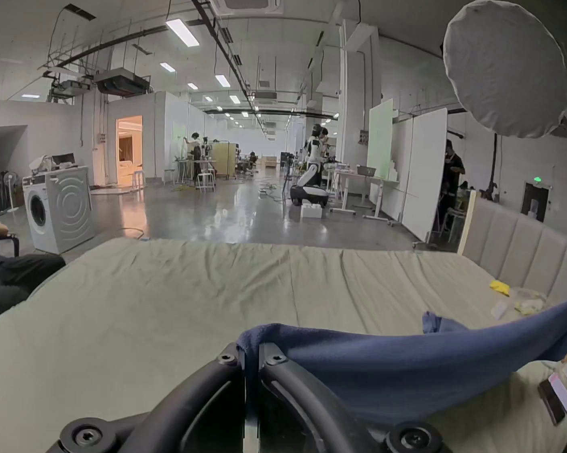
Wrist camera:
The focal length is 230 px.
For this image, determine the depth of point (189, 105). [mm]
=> In this image, the depth of point (189, 105) is roughly 6624 mm.
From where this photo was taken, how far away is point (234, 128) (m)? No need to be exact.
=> Relative to the camera, point (234, 128) sits at a depth of 6.78 m.
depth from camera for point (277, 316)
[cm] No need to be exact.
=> The range from the camera to point (277, 316) is 55 cm.
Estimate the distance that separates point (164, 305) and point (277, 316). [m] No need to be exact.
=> The distance of point (164, 305) from point (277, 316) is about 0.30 m.
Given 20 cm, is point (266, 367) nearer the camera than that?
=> Yes.
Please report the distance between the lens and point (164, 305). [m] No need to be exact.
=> From the lens, point (164, 305) is about 0.53 m away.
